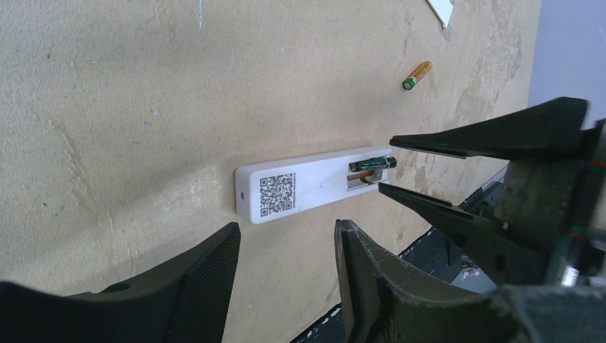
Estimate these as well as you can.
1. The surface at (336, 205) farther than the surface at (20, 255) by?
13.9 centimetres
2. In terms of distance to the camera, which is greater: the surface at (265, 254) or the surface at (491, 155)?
the surface at (265, 254)
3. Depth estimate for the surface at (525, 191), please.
16.6 centimetres
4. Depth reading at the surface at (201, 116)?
17.9 centimetres
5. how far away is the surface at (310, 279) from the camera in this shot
27.2 centimetres
